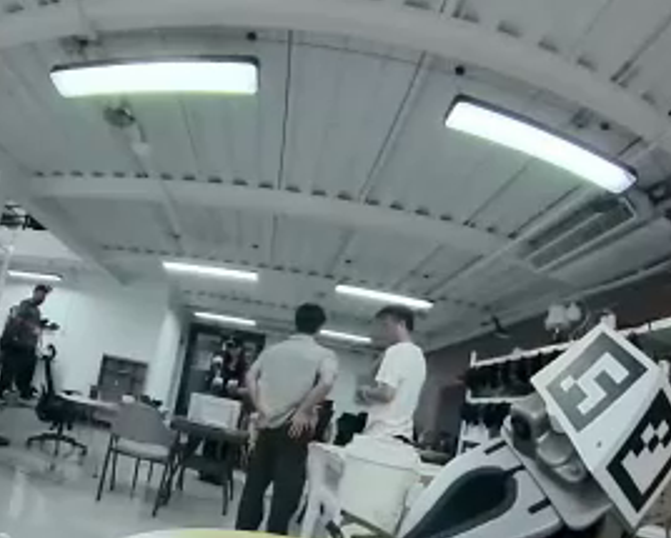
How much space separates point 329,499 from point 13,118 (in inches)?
138.39

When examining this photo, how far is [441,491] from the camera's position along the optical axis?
0.242 meters

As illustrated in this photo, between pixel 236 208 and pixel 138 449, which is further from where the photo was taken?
pixel 236 208

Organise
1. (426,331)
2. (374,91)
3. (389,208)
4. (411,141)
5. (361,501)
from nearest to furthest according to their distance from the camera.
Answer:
(361,501), (374,91), (411,141), (389,208), (426,331)

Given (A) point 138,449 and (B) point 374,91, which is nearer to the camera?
(A) point 138,449

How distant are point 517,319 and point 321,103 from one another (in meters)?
3.628

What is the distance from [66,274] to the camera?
396.2 cm

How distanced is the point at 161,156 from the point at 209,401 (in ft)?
6.962

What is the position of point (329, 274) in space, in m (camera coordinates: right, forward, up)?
(-0.077, 5.073, -0.061)

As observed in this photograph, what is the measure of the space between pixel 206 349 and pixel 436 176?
2993 millimetres

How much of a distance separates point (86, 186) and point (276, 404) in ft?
9.342

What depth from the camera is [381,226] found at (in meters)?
3.681

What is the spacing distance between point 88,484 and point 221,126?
2.906 m

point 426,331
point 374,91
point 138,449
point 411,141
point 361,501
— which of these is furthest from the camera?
point 426,331

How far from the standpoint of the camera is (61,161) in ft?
9.731

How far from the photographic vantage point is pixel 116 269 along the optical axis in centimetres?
419.9

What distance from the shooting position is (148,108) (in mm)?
2528

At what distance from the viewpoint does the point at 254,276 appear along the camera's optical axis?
14.392 ft

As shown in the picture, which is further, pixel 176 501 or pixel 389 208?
pixel 389 208

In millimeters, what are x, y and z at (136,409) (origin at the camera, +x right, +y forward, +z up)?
(-1219, 2037, -860)

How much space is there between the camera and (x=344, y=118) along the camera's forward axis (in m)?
2.706

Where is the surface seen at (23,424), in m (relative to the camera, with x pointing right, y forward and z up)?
(-3.263, 2.852, -1.549)

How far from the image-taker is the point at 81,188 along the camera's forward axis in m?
3.157
